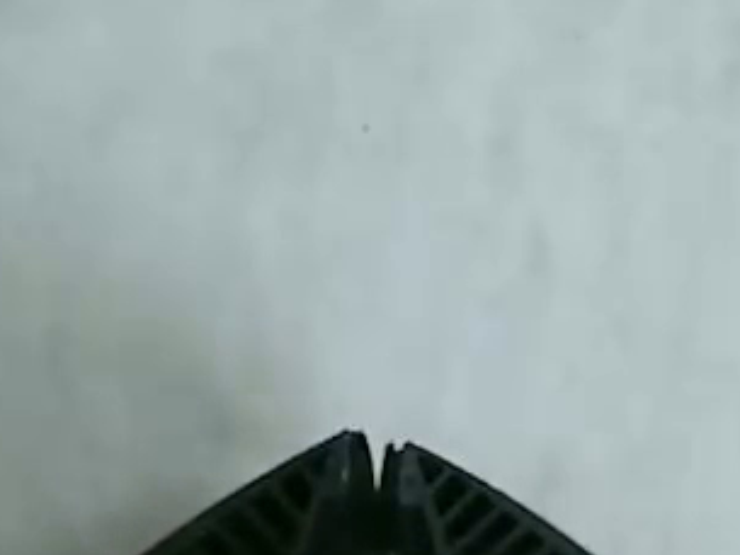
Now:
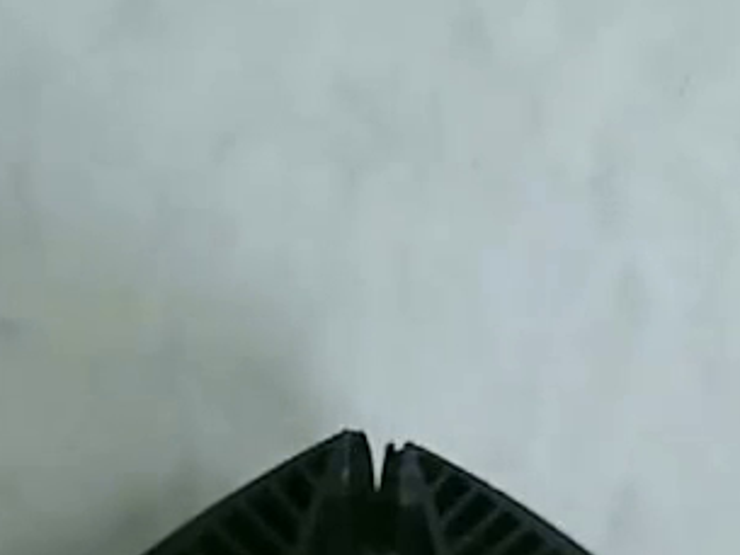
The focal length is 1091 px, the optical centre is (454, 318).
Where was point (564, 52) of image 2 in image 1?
[456, 13]
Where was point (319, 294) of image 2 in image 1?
[220, 274]
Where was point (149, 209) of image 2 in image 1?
[34, 199]
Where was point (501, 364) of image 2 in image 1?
[414, 333]
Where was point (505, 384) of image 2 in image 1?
[421, 352]
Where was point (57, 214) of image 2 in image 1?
out of view
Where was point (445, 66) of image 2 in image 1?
[334, 34]
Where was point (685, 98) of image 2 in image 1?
[583, 52]
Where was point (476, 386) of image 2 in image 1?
[391, 356]
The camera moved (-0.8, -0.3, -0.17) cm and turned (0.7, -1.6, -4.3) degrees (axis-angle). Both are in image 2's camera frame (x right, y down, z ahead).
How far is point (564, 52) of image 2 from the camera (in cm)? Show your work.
Same point in image 1: (456, 13)
Lens distortion: small
Without the rotation = (456, 13) rotated by (-0.7, 1.6, 4.3) degrees = (509, 29)
Disparity in x = 509 - 564 = -55 px
Pixels from centre = 509 - 454 = 55 px
Depth = (focal length * move right - pixels from centre * move ahead) / disparity = (1091 * (-0.8) - 55 * (-0.17)) / (-55) = (-872.8 - (-9.35)) / (-55) = -863.45 / (-55) = 15.7 cm
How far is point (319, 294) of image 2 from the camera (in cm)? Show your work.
Same point in image 1: (220, 274)
Lens distortion: small
Without the rotation = (220, 274) rotated by (-0.7, 1.6, 4.3) degrees = (255, 271)
Disparity in x = 255 - 319 = -64 px
Pixels from centre = 255 - 454 = -199 px
Depth = (focal length * move right - pixels from centre * move ahead) / disparity = (1091 * (-0.8) - (-199) * (-0.17)) / (-64) = (-872.8 - 33.83) / (-64) = -906.63 / (-64) = 14.2 cm
